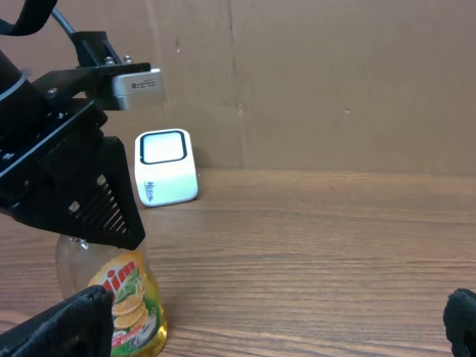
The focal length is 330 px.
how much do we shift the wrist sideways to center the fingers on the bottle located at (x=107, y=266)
0.126 metres to the left
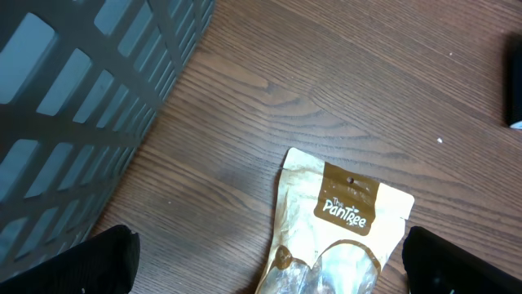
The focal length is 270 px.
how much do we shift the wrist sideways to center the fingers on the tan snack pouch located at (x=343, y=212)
0.086 metres to the right
